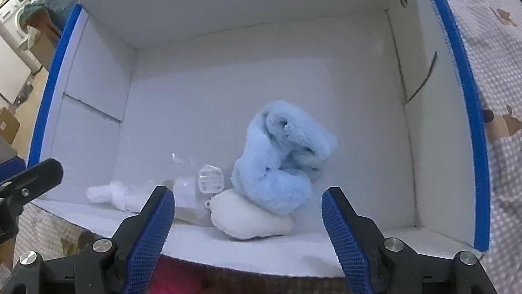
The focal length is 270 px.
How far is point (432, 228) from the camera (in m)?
0.145
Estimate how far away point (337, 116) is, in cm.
23.1
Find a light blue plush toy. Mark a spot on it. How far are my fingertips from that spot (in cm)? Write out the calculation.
Where the fingertips would meet: at (252, 197), depth ≈ 12.9 cm
Light blue plush toy: at (287, 146), depth ≈ 18.7 cm
Forward = object depth - fingertip depth = 18.7 - 12.9 = 5.8 cm
Right of the fingertips ≈ 2.5 cm
Down from the fingertips ≈ -2.0 cm
Straight-line distance = √(forward² + right² + down²) = √(5.8² + 2.5² + (-2.0)²) = 6.6 cm
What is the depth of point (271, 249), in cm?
14.7
